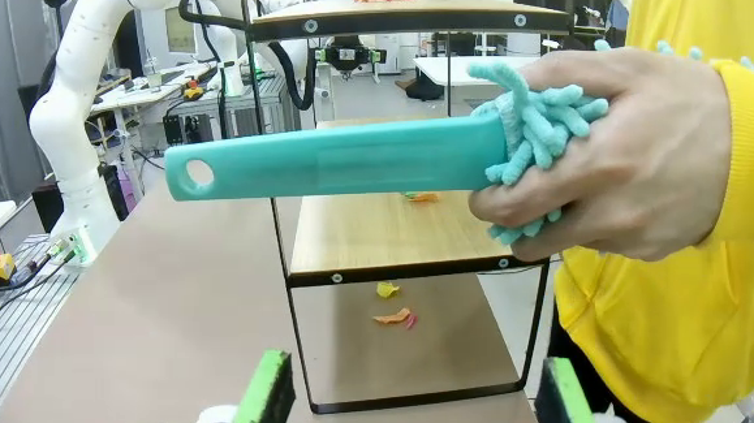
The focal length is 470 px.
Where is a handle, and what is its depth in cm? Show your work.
Position in the image: (429, 154)
Edges: (333, 128), (339, 193)
Span in pixels = sqrt((339 - 333)**2 + (193 - 128)**2) = 65 px
Physical span ~ 2.9 cm
Depth = focal length * physical span / span in pixels = 470 * 2.9 / 65 = 21.0 cm
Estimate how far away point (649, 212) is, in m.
0.176
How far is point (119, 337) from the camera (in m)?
0.514
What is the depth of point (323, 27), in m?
0.261
